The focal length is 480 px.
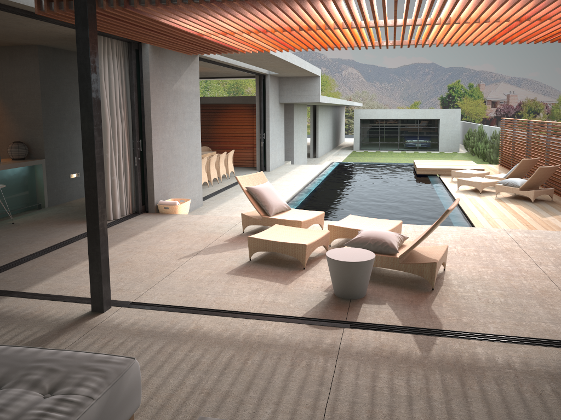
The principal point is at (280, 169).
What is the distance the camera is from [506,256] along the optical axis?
5880 mm

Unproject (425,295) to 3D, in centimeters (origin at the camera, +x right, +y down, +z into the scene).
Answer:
(140, 121, 467)

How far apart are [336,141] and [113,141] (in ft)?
96.0

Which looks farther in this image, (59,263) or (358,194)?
(358,194)

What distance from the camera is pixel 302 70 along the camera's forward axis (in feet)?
47.8

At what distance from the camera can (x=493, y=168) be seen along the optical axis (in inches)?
664

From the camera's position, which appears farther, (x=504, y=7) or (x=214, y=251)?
(x=214, y=251)

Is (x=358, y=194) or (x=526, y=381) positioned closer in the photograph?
(x=526, y=381)

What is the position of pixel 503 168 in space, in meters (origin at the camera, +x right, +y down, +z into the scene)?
(7.76, -0.03, 16.86)

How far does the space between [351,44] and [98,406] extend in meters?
6.48

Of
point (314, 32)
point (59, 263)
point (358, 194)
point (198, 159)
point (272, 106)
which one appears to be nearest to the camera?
point (59, 263)

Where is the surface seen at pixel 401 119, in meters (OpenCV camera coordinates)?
(7.99, -3.31, 32.04)

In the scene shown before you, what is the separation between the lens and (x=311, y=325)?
399 centimetres

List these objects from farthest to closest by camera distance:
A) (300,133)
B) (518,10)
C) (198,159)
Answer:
1. (300,133)
2. (198,159)
3. (518,10)

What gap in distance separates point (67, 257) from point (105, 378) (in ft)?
12.7

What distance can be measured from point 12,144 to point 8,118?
619 mm

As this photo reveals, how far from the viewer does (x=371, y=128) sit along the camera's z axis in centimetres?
3257

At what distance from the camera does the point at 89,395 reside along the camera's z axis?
2332 mm

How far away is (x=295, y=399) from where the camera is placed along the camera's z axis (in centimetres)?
297

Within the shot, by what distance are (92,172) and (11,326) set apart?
4.68 ft

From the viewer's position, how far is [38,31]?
7195mm

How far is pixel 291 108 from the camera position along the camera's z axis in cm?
2030

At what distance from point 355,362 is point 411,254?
2.11 m
